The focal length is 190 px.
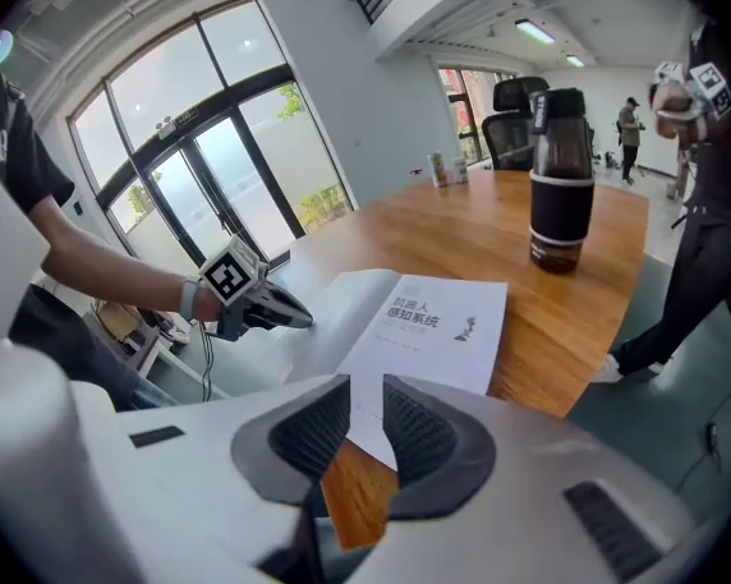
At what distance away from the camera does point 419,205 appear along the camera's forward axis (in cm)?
66.3

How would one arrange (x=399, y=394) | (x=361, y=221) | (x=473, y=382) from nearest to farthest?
(x=399, y=394) < (x=473, y=382) < (x=361, y=221)

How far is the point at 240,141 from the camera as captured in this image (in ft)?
6.55

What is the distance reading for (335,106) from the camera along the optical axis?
6.550ft

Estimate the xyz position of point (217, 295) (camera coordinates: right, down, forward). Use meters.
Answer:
(-0.214, 0.008, 0.240)

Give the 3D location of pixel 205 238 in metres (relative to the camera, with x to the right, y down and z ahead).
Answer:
(-2.484, -0.805, 2.414)

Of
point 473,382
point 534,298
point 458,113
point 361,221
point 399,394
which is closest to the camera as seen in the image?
point 399,394

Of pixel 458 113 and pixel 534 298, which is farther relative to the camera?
pixel 458 113

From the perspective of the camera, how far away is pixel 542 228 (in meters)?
0.21

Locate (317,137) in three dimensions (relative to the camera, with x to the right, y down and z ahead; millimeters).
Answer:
(-734, -2347, 2395)

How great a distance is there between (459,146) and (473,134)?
35.13 inches

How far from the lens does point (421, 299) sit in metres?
0.30

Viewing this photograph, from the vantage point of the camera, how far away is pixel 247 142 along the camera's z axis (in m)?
2.04

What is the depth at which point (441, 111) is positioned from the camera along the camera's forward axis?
2460 mm

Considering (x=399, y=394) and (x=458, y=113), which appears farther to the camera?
(x=458, y=113)

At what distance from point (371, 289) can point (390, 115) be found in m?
3.31

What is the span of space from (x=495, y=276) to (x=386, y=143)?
3145 millimetres

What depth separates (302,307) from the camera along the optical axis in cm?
35.1

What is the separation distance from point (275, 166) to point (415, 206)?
2.75 m

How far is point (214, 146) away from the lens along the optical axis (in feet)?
6.14

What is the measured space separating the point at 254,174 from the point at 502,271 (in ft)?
10.53

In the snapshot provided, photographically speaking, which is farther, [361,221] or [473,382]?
[361,221]

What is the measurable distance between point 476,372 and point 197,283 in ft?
1.25
